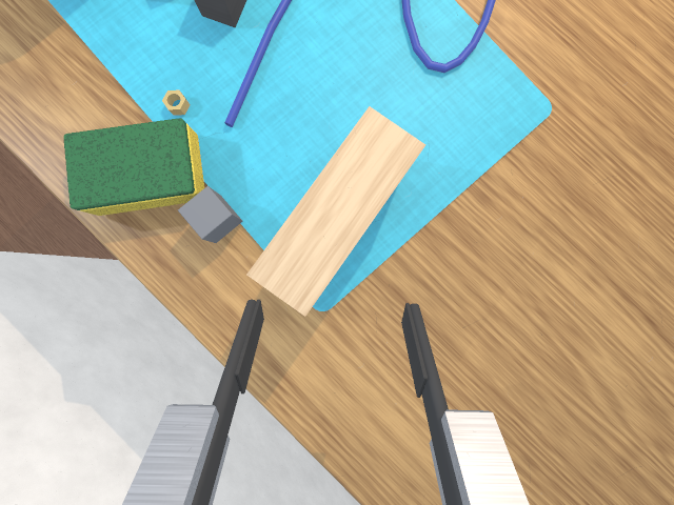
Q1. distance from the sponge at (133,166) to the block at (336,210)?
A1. 155 mm.

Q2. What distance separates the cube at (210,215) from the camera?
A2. 215 mm.

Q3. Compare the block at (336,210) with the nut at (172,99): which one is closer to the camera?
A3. The block.

